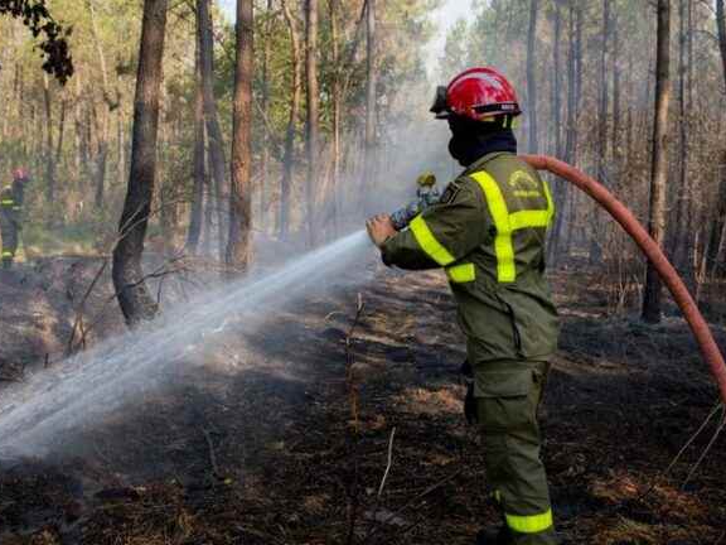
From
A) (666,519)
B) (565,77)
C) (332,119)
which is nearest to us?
(666,519)

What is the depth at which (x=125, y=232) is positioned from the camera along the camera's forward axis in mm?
7265

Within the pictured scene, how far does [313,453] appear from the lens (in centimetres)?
494

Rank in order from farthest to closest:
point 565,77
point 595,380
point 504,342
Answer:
point 565,77 → point 595,380 → point 504,342

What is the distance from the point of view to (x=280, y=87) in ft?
77.7

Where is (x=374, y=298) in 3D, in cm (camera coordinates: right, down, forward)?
(23, 49, 1284)

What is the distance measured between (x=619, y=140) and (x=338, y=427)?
10.6m

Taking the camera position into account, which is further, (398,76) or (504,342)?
(398,76)

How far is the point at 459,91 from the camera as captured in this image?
3.10 m

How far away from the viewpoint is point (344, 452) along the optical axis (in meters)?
4.93

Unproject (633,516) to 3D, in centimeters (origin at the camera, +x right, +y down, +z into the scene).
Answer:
(154, 139, 381)

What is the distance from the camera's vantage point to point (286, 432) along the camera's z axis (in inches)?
215

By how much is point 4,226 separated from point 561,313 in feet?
38.9

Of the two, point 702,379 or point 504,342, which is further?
point 702,379

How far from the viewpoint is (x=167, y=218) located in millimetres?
19575

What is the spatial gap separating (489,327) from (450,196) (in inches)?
23.7

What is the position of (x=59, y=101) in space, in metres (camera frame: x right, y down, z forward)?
(-14.01, -7.90, 31.88)

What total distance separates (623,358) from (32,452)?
6444 millimetres

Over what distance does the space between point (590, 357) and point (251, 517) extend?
547cm

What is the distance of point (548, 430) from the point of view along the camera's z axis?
547 centimetres

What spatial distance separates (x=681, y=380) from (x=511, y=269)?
5141 millimetres

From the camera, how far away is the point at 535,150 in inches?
1011

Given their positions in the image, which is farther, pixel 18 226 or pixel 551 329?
pixel 18 226
